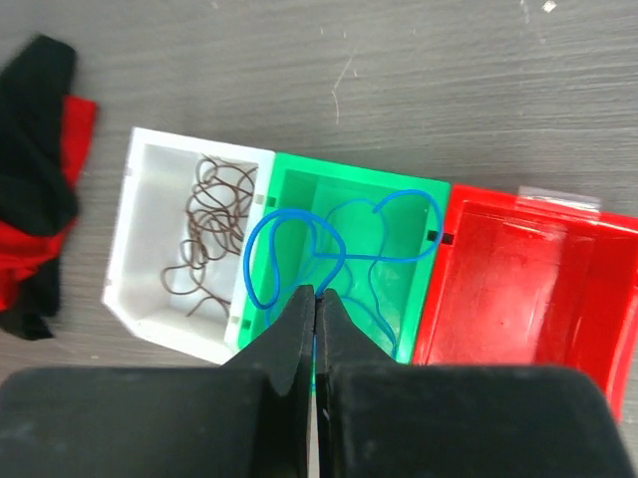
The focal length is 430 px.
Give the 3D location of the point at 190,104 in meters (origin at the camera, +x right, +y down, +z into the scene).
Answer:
(-0.121, -0.128, 0.409)

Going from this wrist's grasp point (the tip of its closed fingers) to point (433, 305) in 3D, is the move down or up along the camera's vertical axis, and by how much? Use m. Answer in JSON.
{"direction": "down", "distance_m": 0.022}

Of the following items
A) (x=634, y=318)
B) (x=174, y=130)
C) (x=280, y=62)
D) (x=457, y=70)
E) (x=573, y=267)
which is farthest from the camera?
(x=174, y=130)

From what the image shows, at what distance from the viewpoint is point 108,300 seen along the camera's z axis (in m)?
0.344

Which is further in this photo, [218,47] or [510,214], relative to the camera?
[218,47]

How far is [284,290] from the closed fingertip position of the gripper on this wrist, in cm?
20.4

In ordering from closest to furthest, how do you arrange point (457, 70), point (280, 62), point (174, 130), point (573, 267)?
point (573, 267) < point (457, 70) < point (280, 62) < point (174, 130)

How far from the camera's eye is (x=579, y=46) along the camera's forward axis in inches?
12.57

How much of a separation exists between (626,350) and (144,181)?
349 mm

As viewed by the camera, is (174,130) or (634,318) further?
(174,130)

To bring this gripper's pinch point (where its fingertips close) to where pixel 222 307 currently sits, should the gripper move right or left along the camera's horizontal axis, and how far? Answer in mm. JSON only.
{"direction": "left", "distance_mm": 85}

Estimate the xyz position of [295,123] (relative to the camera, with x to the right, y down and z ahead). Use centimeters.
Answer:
(-2.1, -10.1, 38.0)

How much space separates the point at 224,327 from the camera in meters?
0.387

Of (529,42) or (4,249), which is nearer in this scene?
(529,42)

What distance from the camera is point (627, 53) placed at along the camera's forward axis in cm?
31.0

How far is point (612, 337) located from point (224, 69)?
1.213 feet

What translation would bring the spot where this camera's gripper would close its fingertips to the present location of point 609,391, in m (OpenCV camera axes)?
(0.170, 0.069, 0.096)

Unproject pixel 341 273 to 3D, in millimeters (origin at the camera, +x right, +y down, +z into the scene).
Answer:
(19, 29, 366)

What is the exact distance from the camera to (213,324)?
391 millimetres

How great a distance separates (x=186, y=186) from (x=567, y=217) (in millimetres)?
305

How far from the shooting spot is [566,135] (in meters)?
0.321

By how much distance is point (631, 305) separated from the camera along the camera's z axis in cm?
24.3

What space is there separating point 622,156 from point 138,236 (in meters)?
0.375

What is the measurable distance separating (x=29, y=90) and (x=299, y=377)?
47.4 cm

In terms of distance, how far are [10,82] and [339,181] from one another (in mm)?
346

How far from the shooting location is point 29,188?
38.7 centimetres

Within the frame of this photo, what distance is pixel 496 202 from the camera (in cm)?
26.0
